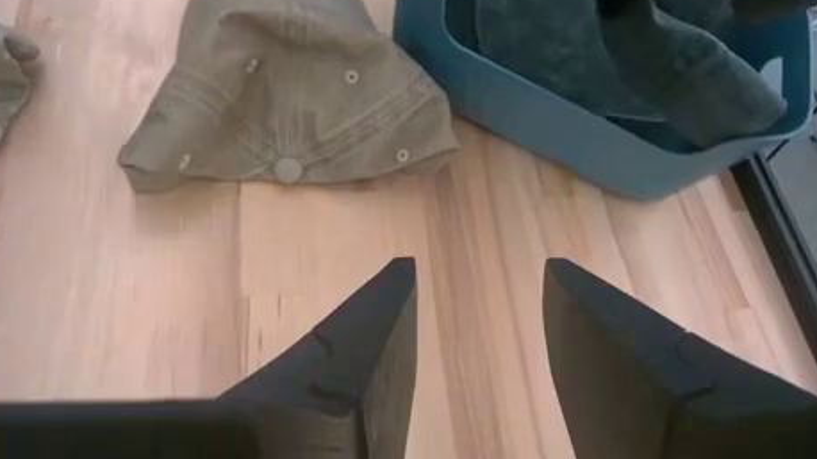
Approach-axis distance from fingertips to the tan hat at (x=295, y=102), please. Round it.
0.25 metres.
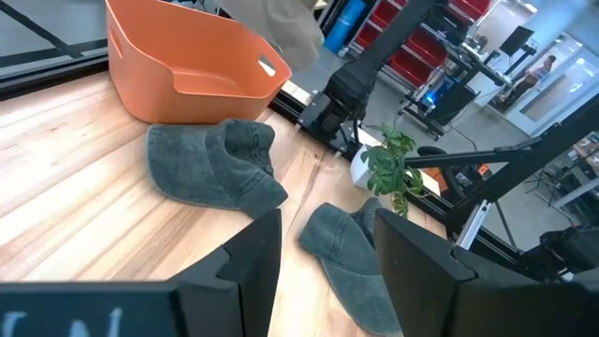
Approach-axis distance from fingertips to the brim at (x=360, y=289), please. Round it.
0.24 metres.
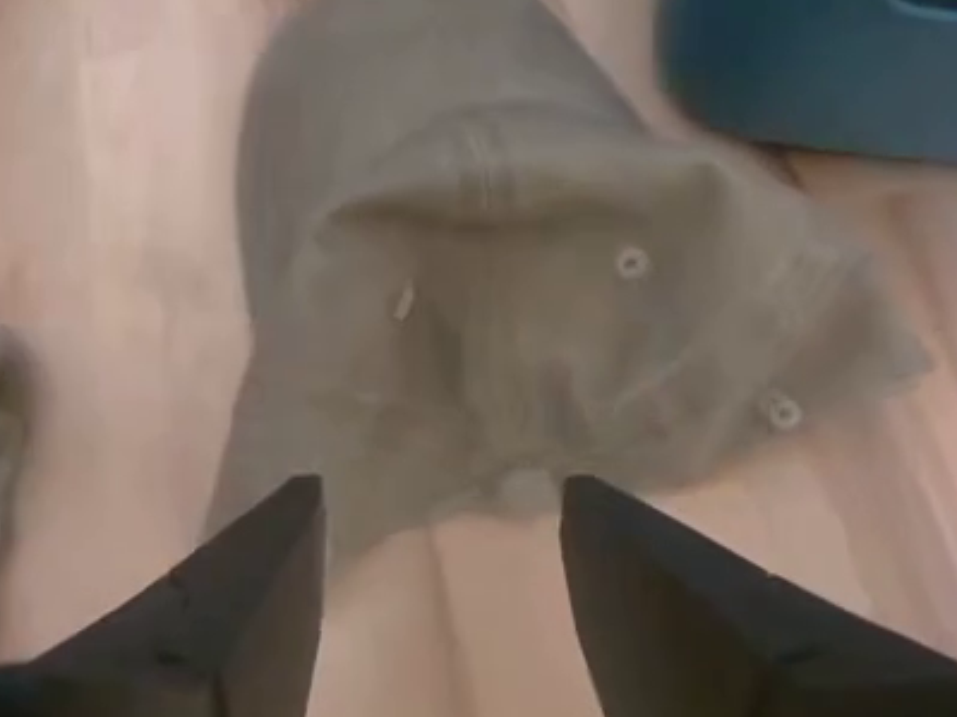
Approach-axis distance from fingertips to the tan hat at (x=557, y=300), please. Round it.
0.10 metres.
